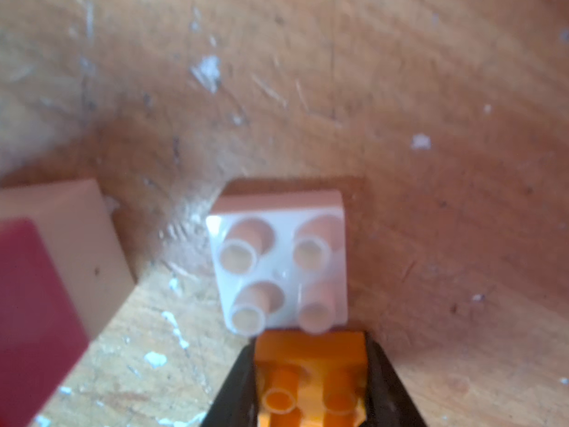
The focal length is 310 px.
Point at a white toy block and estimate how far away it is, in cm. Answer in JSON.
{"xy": [275, 235], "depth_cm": 7.5}
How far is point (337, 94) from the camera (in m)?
0.069
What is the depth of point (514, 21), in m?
0.064
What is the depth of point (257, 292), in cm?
8.0
